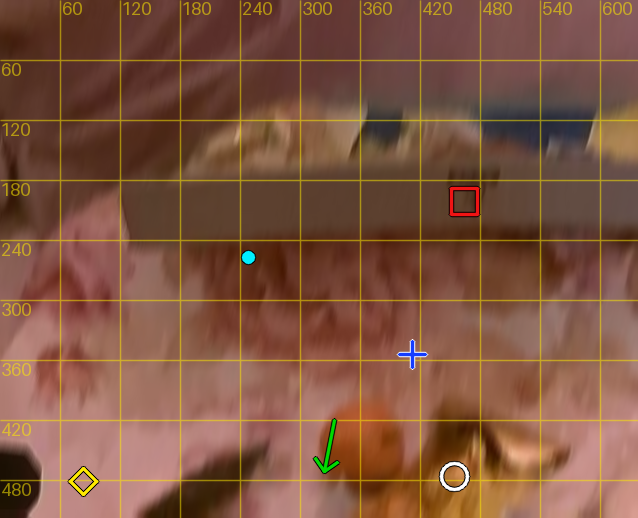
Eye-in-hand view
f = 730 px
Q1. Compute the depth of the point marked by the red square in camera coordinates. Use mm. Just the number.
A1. 341

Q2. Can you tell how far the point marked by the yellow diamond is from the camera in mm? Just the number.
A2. 315

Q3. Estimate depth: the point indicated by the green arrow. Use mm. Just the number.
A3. 302

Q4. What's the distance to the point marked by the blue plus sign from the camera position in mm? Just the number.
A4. 363

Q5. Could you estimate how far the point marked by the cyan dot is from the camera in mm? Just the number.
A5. 414

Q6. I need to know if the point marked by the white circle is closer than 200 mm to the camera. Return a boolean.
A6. False

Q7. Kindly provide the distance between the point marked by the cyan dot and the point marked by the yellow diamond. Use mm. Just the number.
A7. 155

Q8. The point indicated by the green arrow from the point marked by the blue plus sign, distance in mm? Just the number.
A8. 87

